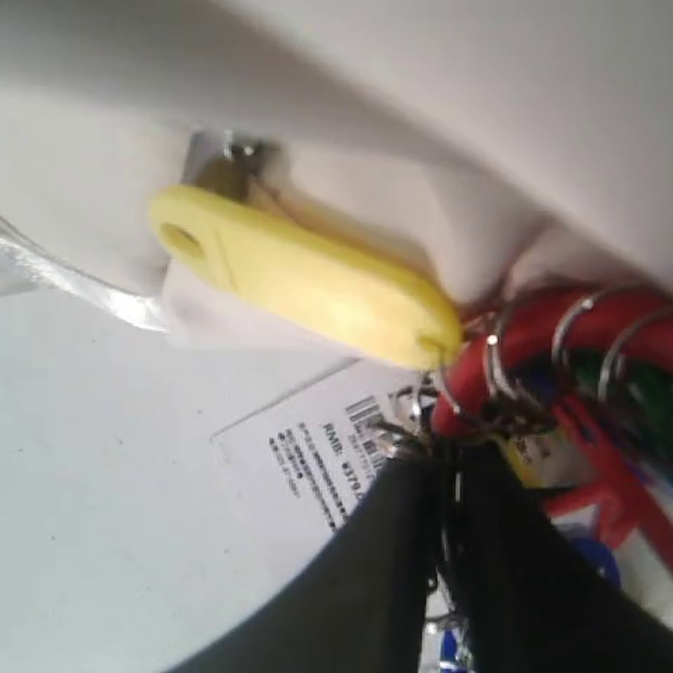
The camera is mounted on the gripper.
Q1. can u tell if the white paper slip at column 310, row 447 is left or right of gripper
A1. Left

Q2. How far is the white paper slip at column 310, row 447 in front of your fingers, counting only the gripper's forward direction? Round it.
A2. 0.05 metres

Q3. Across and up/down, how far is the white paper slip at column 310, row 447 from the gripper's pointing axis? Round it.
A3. Left by 0.03 metres / down by 0.02 metres

